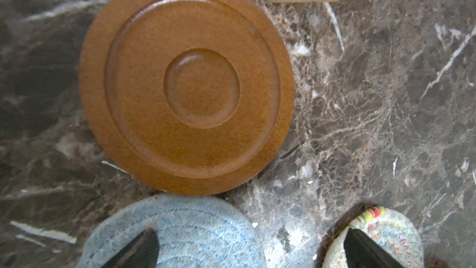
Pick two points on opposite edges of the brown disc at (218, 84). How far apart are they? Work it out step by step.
Real size: about 10.8 cm
Edge pixels: (79, 84), (293, 84)
Size in the image = 293 - 79 = 214 px
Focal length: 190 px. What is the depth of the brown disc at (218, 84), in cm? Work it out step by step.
Distance from the camera = focal length * real size / size in the image = 190 * 10.8 / 214 = 9.6 cm
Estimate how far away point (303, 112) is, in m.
0.136
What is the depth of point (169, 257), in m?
0.102
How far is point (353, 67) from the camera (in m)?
0.151
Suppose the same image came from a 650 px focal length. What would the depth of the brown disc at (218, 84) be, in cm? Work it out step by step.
Distance from the camera = focal length * real size / size in the image = 650 * 10.8 / 214 = 32.8 cm
